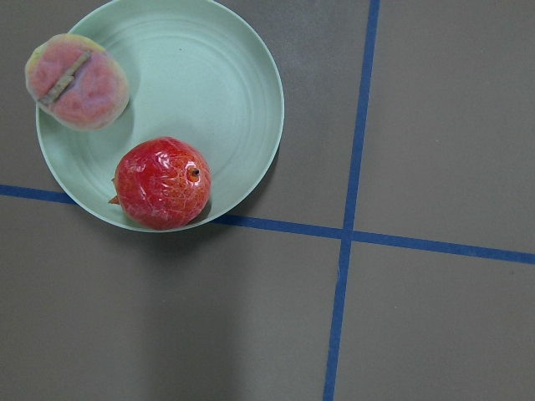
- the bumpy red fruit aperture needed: 0.078 meters
